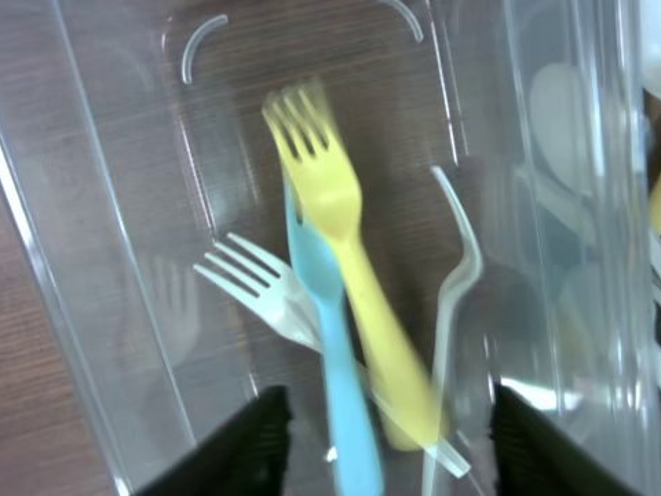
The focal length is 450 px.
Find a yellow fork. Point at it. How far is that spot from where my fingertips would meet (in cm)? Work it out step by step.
Where the fingertips would meet: pixel (389, 408), depth ≈ 9.5 cm
Yellow fork: pixel (314, 159), depth ≈ 18.1 cm
Forward = object depth − fingertip depth = 18.1 − 9.5 = 8.6 cm
Right of the fingertips ≈ -3.1 cm
Down from the fingertips ≈ -7.0 cm
Straight-line distance = √(forward² + right² + down²) = √(8.6² + (-3.1)² + (-7.0)²) = 11.5 cm
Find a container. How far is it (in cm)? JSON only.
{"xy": [134, 153], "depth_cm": 18.3}
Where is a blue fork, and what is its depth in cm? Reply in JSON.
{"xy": [344, 386], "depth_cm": 19.7}
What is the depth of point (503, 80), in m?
0.195
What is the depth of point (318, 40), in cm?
18.3
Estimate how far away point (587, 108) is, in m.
0.187
